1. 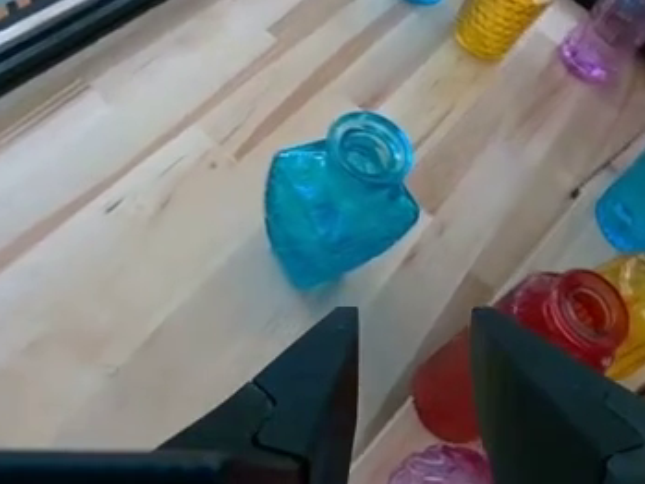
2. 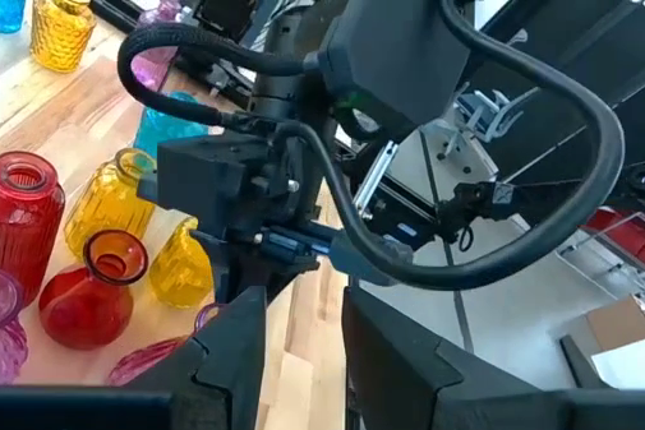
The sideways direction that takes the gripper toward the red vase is left.
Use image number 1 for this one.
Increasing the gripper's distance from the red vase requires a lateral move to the left.
